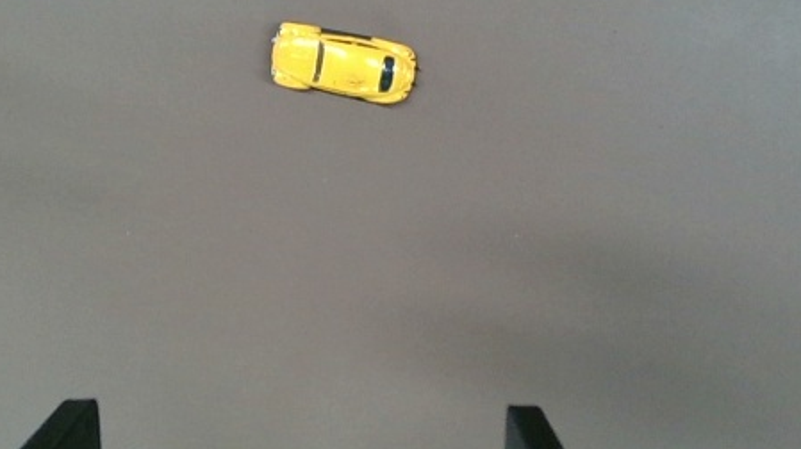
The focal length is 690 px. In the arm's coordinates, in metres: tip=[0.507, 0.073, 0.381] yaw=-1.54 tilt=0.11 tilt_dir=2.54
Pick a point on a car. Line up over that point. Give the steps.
Car: pixel (311, 57)
Spot straight below the gripper: (366, 144)
Gap right in the picture ≈ -0.038 m
Gap up in the picture ≈ 0.070 m
Picture right, in the arm's axes = (cos(yaw), sin(yaw)) = (cos(-1.54), sin(-1.54)) = (0.031, -1.000)
Picture up, in the arm's axes = (-sin(yaw), cos(yaw)) = (1.000, 0.031)
Move = gap right * picture right + gap up * picture up = -0.038 * (0.031, -1.000) + 0.070 * (1.000, 0.031) = (0.069, 0.040) m
Goal = tip + move = (0.507, 0.073) + (0.069, 0.040) = (0.576, 0.113) m
Distance to move = sqrt(0.069^2 + 0.040^2) = 0.080 m
Lined up already (within 0.02 m)? 0.080 >= 0.02, so no
